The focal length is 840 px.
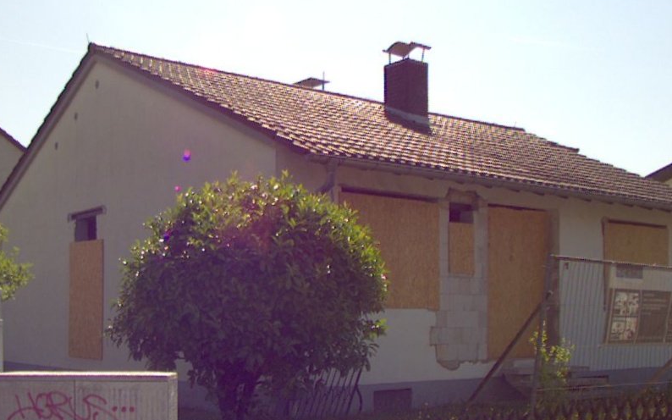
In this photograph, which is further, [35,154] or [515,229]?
[35,154]

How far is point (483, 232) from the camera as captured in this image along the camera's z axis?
559 inches

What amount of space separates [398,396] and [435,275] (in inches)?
74.6

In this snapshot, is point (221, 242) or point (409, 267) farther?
point (409, 267)

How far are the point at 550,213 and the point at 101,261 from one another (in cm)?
784

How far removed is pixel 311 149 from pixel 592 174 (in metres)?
7.78

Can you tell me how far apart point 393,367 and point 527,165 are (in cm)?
445

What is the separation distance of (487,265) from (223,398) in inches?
255

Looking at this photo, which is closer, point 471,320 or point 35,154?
point 471,320

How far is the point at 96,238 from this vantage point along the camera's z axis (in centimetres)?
1448

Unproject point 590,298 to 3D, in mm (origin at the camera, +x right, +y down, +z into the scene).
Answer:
(4370, 1565, 16193)

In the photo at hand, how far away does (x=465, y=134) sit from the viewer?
17941mm

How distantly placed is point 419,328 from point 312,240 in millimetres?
5183

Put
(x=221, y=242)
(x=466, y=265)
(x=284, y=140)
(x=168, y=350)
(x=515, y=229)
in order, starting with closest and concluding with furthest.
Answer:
(x=221, y=242) < (x=168, y=350) < (x=284, y=140) < (x=466, y=265) < (x=515, y=229)

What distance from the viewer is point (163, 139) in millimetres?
13195

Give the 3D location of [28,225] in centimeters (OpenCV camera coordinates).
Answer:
(-626, 23, 1659)

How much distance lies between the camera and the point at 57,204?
51.5ft

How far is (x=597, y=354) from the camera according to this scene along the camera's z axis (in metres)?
16.2

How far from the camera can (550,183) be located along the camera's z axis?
45.8 feet

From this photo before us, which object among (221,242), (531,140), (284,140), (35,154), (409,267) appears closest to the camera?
(221,242)

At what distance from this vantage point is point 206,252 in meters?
7.88

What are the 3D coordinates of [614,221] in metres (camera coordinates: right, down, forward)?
(4.89, 0.26, 16.87)

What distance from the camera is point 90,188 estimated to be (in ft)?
48.4
